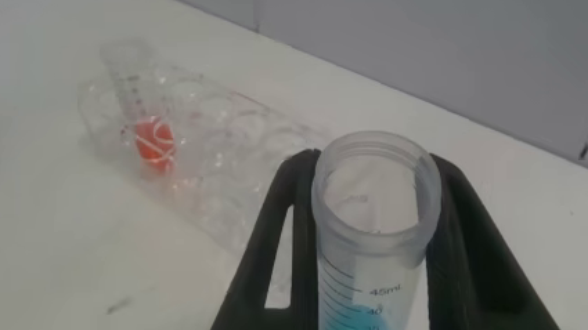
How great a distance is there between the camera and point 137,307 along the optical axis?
1.003 ft

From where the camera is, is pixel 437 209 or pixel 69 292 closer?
pixel 437 209

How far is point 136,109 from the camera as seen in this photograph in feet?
1.115

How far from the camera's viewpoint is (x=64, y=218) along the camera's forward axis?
14.66 inches

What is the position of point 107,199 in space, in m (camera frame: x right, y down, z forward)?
(-0.154, 0.029, 0.386)

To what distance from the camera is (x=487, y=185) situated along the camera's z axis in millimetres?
371

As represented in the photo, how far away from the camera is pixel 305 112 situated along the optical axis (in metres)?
0.464

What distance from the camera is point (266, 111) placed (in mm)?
468

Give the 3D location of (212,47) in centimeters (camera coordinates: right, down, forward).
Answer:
(-10.0, -14.6, 58.2)

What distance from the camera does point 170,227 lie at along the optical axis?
14.11 inches

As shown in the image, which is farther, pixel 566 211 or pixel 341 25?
pixel 341 25

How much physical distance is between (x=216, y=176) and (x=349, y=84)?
199 mm

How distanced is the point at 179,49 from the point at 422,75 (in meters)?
0.307

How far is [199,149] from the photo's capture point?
1.217 feet

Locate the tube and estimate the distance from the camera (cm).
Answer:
(364, 271), 10.1 cm

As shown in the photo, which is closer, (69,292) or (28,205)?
(69,292)

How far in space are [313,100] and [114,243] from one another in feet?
0.791

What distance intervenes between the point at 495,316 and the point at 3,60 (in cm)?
65.4
